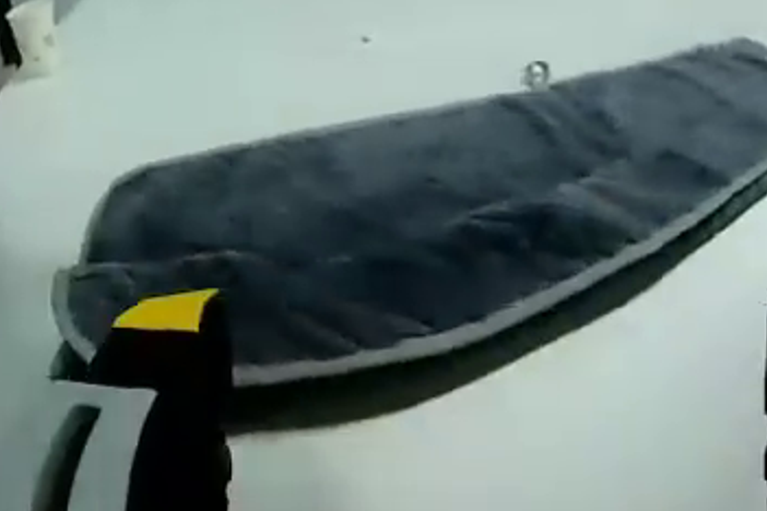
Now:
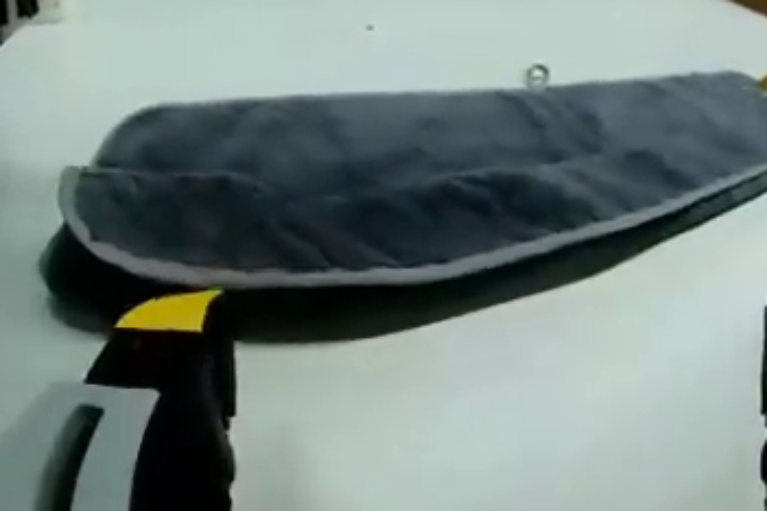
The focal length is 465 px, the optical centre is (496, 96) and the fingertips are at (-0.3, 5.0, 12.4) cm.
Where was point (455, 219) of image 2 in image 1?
[483, 266]
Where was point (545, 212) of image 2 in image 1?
[578, 243]
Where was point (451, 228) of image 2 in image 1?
[480, 277]
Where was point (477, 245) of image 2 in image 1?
[512, 293]
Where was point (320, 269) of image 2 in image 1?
[346, 354]
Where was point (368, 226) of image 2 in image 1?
[391, 289]
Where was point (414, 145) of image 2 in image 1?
[420, 175]
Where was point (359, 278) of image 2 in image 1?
[389, 356]
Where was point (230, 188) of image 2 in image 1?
[233, 269]
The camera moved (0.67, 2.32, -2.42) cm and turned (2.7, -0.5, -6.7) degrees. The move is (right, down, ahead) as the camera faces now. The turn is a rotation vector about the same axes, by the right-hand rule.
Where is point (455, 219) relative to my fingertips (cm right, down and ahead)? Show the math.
Match in image 1: (483, 266)
Lens distortion: small
With the camera's turn undone = (483, 266) rotated by (-2.7, 0.5, 6.7) degrees = (465, 289)
Parallax in y = 289 - 219 = 70 px
Pixels from centre = 289 - 96 = 193 px
Depth = (focal length × move down - pixels from centre × move ahead) / parallax = (465 × 2.32 - 193 × (-2.42)) / 70 = (1078.8 - (-467.06)) / 70 = 1545.86 / 70 = 22.1 cm
Right of the camera ≈ -2.0 cm
Down from the camera ≈ 6.0 cm
Offset = (right, down, depth) - fingertips = (-2.0, 6.0, 22.1) - (-0.3, 5.0, 12.4) = (-1.7, 1.0, 9.7) cm
Between the fingers? no
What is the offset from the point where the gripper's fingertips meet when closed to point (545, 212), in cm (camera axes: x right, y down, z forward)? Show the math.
Match in image 1: (578, 243)
Lens distortion: small
With the camera's turn undone = (578, 243) rotated by (-2.7, 0.5, 6.7) degrees = (564, 277)
Parallax in y = 277 - 212 = 65 px
Pixels from centre = 277 - 96 = 181 px
Depth = (focal length × move down - pixels from centre × move ahead) / parallax = (465 × 2.32 - 181 × (-2.42)) / 65 = (1078.8 - (-438.02)) / 65 = 1516.82 / 65 = 23.3 cm
Right of the camera ≈ 2.5 cm
Down from the camera ≈ 6.0 cm
Offset = (right, down, depth) - fingertips = (2.5, 6.0, 23.3) - (-0.3, 5.0, 12.4) = (2.8, 1.0, 10.9) cm
Between the fingers? no
